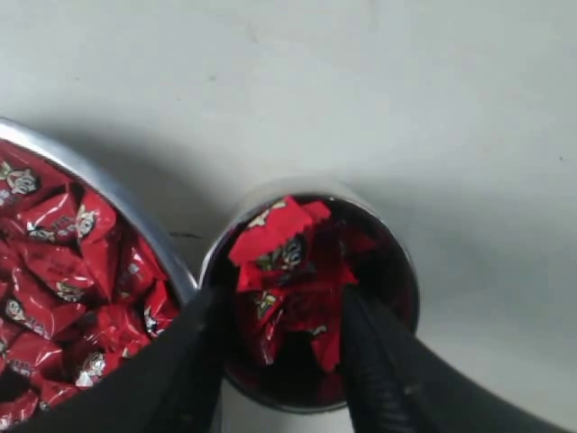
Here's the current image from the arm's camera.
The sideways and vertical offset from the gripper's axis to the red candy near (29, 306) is 11 cm to the left and 4 cm down.
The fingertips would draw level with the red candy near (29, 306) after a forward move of 6 cm.
